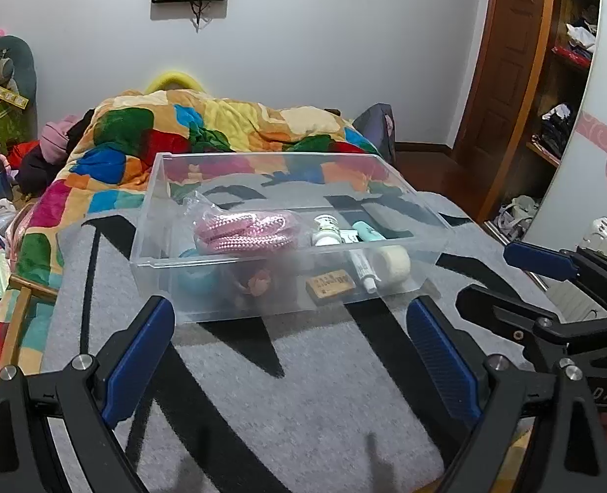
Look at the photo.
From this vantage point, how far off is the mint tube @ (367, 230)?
32.7 centimeters.
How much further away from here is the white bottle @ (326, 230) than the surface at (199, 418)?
12.5 centimeters.
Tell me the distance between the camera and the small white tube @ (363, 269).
23.4 centimeters.
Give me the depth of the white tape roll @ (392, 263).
24.1 centimeters.
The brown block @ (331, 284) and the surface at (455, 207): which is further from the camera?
The surface at (455, 207).
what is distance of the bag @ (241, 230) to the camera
18.6 centimeters.
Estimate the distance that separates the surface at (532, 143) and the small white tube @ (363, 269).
149.4 centimeters.
